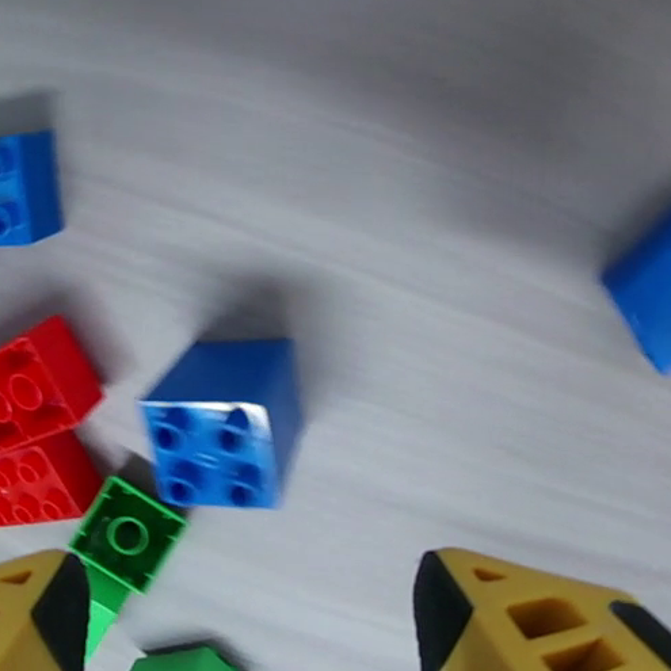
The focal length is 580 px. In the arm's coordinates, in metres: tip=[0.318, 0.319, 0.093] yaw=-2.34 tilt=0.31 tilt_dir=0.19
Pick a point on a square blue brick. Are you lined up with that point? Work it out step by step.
Square blue brick: pixel (222, 424)
Going straight down, the gripper lands at: (340, 389)
Error right in the picture: about -0.022 m
Error up in the picture: about 0.008 m (as if seen from straight overhead; perspective puts the point's pixel below the landing spot)
Picture right, in the arm's axes = (cos(yaw), sin(yaw)) = (cos(-2.34), sin(-2.34)) = (-0.696, -0.718)
Picture up, in the arm's axes = (-sin(yaw), cos(yaw)) = (0.718, -0.696)
Move = error right * picture right + error up * picture up = -0.022 * (-0.696, -0.718) + 0.008 * (0.718, -0.696) = (0.021, 0.010) m
Target = tip + move = (0.318, 0.319) + (0.021, 0.010) = (0.339, 0.329) m
Length of the move = sqrt(0.021^2 + 0.010^2) = 0.023 m
Lined up (within 0.02 m)? 0.023 >= 0.02, so no
